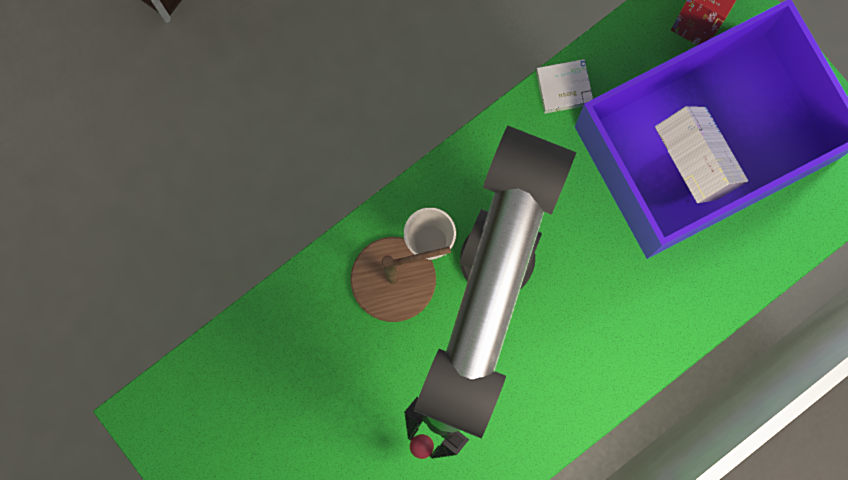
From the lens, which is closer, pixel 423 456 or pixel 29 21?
pixel 423 456

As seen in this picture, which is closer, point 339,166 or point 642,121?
point 642,121

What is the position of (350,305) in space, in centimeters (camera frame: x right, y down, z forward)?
(-12.5, 11.2, 237.8)

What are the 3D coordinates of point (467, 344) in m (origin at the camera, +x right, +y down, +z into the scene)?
(0.061, 0.147, 1.967)

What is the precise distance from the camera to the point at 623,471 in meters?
2.846

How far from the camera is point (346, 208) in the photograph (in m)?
3.040

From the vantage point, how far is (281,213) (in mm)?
3040

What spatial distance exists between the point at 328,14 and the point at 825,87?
1.219 m

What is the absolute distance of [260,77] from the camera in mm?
3084

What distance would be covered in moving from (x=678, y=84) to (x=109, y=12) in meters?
1.354

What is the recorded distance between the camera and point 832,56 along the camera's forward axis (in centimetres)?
307.3

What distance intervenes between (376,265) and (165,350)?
0.811 m

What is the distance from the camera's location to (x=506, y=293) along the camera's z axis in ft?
6.444

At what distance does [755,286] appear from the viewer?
2.373 m

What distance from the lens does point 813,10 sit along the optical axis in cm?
308.8

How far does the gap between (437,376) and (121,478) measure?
1.240m

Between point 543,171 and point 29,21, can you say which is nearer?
point 543,171

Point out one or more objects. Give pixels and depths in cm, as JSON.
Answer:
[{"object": "ball", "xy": [421, 446], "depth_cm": 222.8}]
